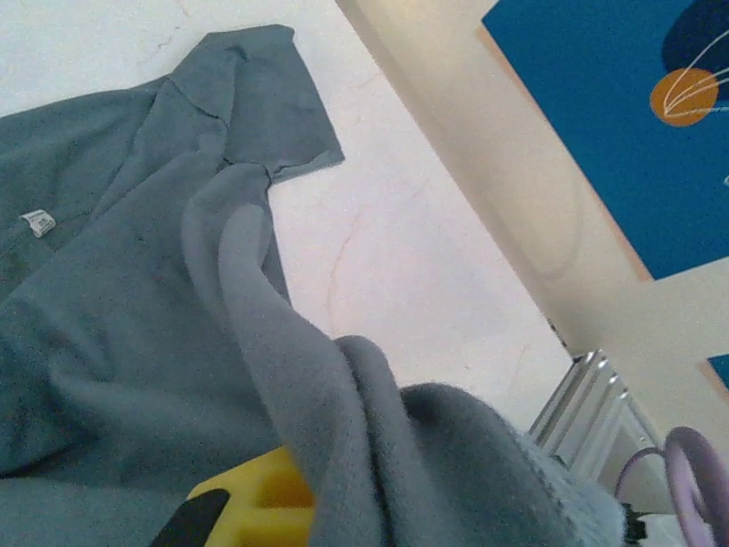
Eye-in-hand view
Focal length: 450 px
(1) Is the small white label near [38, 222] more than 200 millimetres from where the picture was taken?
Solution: Yep.
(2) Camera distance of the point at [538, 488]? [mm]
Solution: 62
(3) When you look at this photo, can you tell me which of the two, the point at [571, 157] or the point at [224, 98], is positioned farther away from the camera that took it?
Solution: point at [571, 157]
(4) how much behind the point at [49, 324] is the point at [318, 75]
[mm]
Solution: 270
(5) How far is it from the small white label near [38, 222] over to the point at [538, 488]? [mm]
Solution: 397
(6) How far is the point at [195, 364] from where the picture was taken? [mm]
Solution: 350
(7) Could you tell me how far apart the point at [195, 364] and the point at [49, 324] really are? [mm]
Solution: 102
